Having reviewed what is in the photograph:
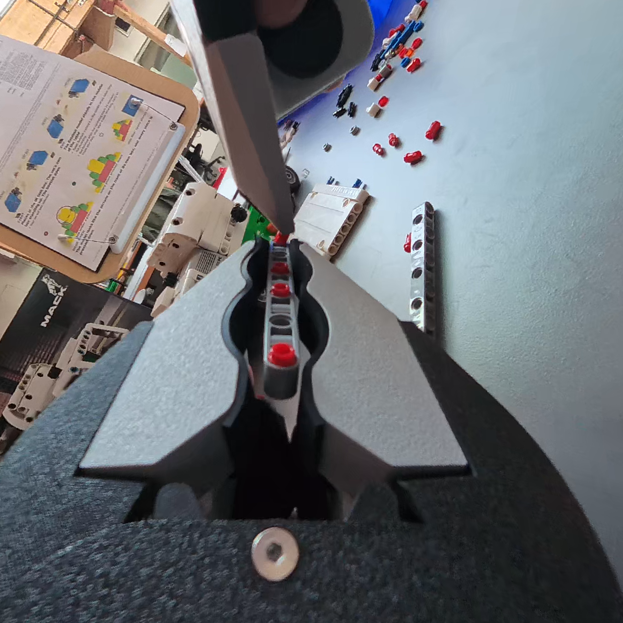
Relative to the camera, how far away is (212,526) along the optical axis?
0.054m

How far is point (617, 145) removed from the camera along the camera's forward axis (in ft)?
0.439

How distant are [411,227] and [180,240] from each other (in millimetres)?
169

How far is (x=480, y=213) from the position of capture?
0.560 feet

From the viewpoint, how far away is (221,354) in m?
0.085

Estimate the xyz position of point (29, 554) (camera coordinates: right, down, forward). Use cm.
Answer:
(-3.9, 3.3, 5.2)

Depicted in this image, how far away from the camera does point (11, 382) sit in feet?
1.393

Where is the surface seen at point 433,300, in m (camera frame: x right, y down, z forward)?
(0.052, -0.005, 0.170)

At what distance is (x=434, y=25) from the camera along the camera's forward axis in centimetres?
28.2

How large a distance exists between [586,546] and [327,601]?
0.127ft

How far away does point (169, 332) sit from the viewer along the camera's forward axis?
91 mm

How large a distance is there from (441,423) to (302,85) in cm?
10.6

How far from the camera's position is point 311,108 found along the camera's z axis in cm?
46.1

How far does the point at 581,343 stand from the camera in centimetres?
11.9

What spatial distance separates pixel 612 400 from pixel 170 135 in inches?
23.02

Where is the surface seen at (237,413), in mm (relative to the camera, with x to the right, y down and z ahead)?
(-14, 19, 72)
